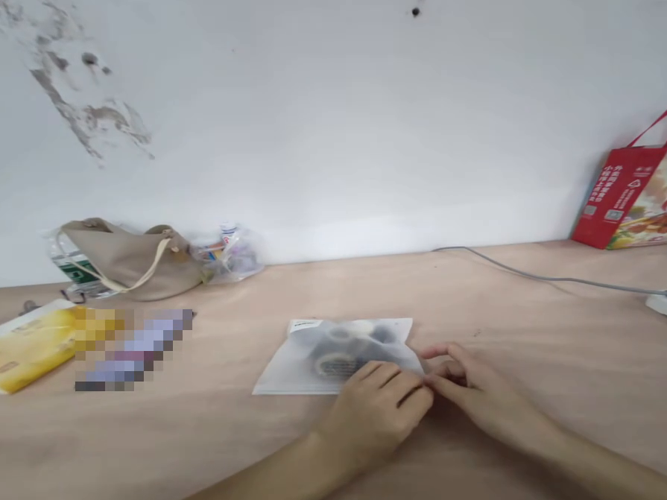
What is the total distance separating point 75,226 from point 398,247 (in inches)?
28.34

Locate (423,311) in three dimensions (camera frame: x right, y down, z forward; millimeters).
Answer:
(151, 136, 377)

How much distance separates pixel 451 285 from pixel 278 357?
337 mm

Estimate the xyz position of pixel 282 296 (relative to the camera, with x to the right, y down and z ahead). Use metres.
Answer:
(-0.099, 0.125, 0.486)

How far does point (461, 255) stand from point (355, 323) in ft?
1.24

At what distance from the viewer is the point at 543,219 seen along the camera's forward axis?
22.22 inches

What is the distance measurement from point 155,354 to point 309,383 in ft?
0.78

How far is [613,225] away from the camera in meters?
0.45

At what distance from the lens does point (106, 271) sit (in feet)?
1.67

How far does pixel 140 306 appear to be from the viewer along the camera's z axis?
52.0 cm

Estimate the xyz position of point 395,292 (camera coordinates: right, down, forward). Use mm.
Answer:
(121, 108, 443)

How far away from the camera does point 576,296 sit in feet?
1.19

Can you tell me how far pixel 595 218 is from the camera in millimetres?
478

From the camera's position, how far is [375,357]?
278 millimetres

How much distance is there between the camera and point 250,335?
0.40 meters

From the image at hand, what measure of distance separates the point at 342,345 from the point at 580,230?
685 mm

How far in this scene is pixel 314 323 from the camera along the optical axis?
35.8 cm
